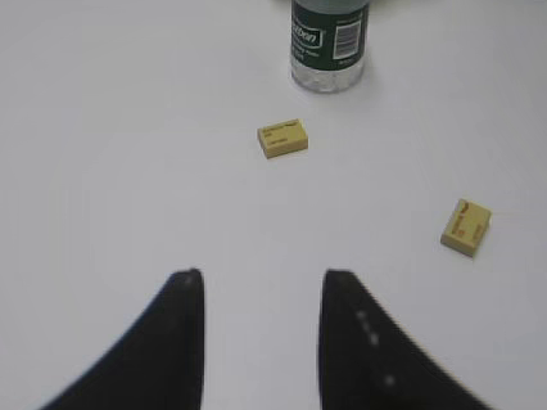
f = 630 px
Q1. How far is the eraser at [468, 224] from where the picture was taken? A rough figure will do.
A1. 40cm

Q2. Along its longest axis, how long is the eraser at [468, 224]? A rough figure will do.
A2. 3cm

